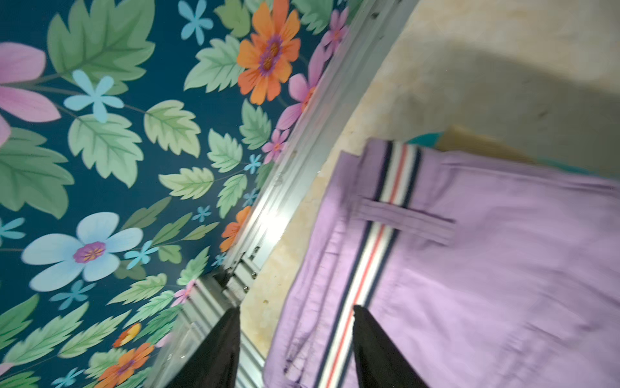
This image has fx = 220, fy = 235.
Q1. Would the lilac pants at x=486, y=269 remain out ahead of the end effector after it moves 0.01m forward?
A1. yes

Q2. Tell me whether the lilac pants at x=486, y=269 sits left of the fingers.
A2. no

